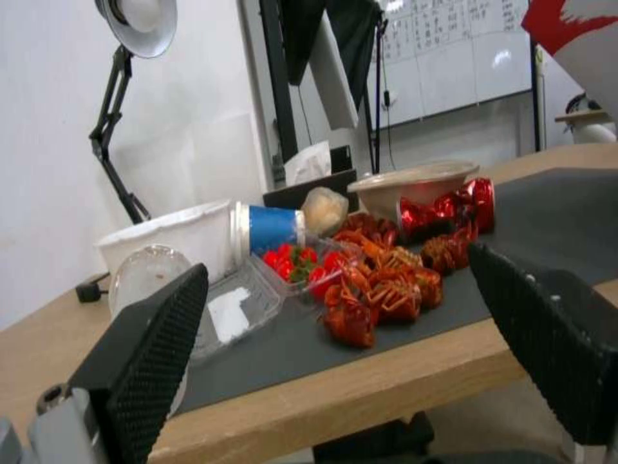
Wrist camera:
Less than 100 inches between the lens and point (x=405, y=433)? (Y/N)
Y
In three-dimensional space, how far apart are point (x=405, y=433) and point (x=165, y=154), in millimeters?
It's about 1029 millimeters.
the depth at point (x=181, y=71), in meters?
0.773 meters, roughly.
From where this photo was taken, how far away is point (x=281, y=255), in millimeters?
The depth is 462 millimeters.
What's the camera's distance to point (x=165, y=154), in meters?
0.794 meters, roughly.
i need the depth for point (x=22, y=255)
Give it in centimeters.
It's roughly 79.9 centimeters from the lens.
